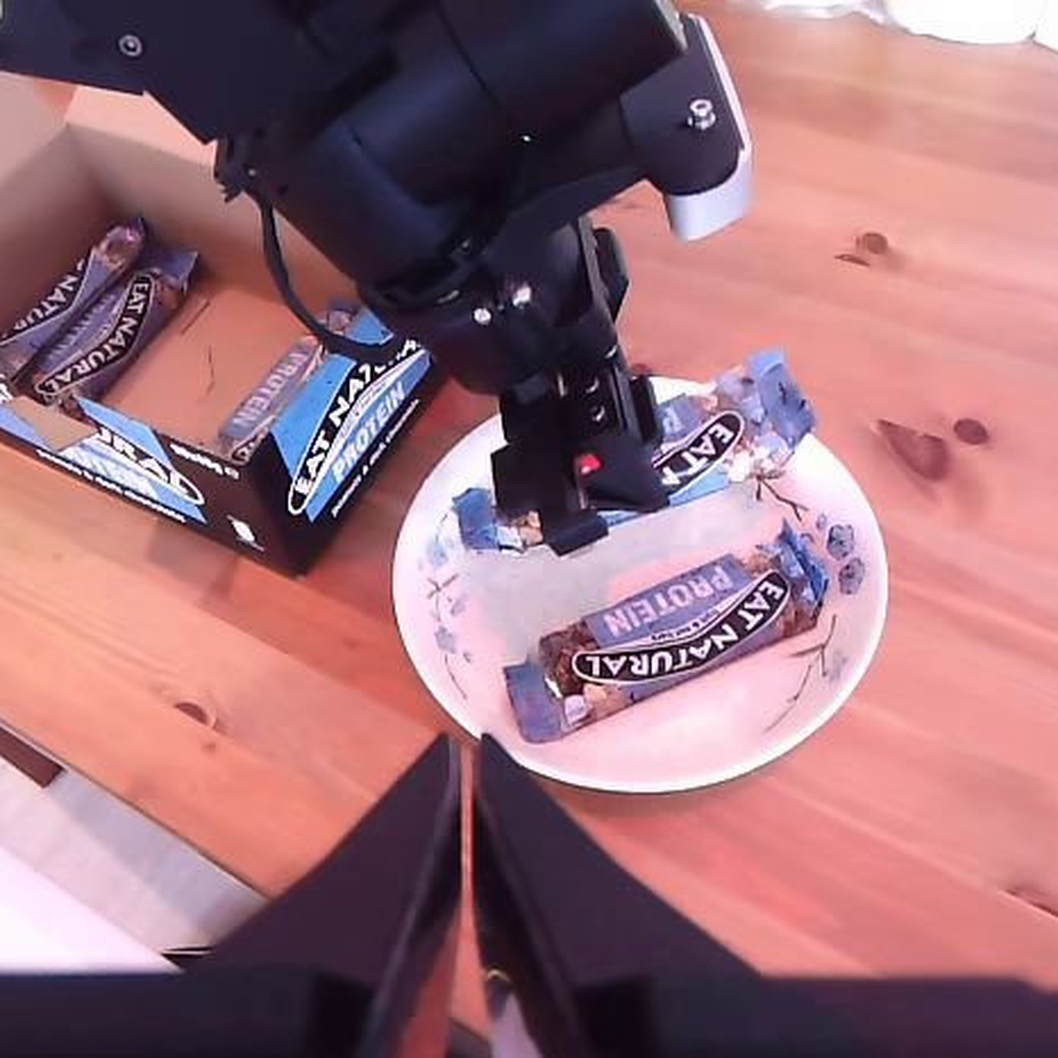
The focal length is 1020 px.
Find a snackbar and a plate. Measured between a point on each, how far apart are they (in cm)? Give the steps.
Snackbar: pixel (729, 607), depth ≈ 40.1 cm
Plate: pixel (475, 611), depth ≈ 43.7 cm
Difference in the image plane ≈ 9.8 cm
Depth difference = 43.7 - 40.1 = 3.6 cm
Straight-line distance = √(difference in the image plane² + depth difference²) = √(9.8² + 3.6²) = 10.4 cm
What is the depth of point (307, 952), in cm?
8.1
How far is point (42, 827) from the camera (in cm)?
115.8
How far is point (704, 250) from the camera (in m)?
0.555
